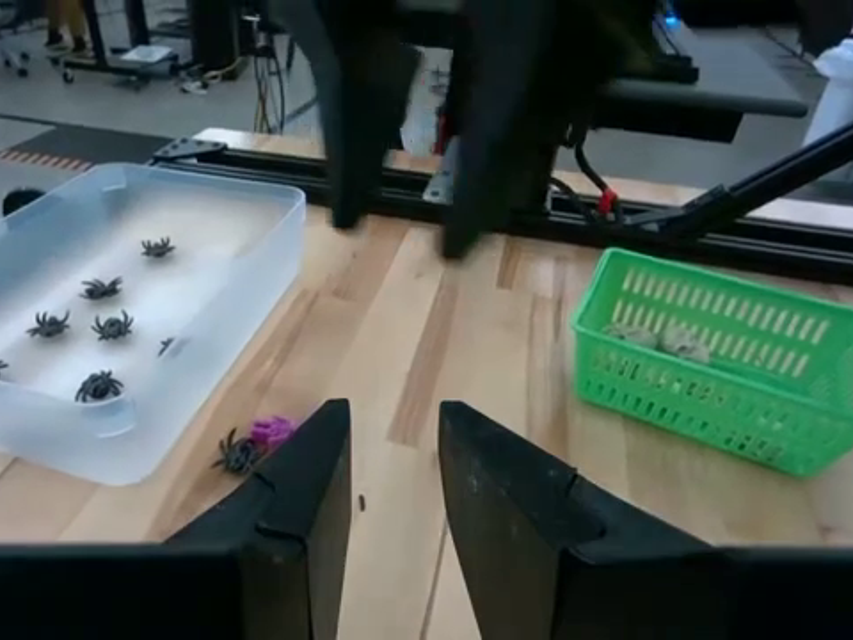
* **the small black plastic spider seen at (100, 384) forward separation from the fingertips along the gripper's axis:** 0.22 m
* **required lateral move for the small black plastic spider seen at (100, 384):** left
